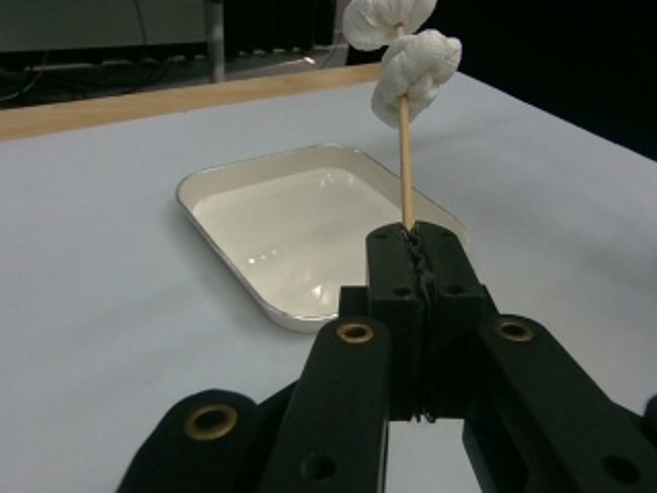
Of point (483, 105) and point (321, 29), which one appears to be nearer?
point (483, 105)

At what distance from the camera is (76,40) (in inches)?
60.27

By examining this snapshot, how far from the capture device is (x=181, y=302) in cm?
24.2

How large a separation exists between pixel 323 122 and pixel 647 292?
1.010 feet

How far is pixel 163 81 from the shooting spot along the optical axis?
76.18 inches

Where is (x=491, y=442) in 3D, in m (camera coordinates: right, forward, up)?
(0.025, 0.065, -0.030)

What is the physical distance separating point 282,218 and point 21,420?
0.570 ft

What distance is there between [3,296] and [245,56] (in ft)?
7.412

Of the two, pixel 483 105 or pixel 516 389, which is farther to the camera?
pixel 483 105

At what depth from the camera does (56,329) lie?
0.725ft

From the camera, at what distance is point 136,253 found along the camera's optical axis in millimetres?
267

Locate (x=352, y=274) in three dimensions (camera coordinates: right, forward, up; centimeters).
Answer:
(1.5, 27.1, -1.7)

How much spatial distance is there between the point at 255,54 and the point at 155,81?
580mm

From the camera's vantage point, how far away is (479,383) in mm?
69

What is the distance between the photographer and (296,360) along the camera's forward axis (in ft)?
0.726

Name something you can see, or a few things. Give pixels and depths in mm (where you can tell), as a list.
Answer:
- thin wooden skewer [405,163]
- shallow white tray [228,185]: 320 mm

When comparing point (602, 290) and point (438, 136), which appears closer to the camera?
point (602, 290)

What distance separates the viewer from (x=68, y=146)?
0.346 m
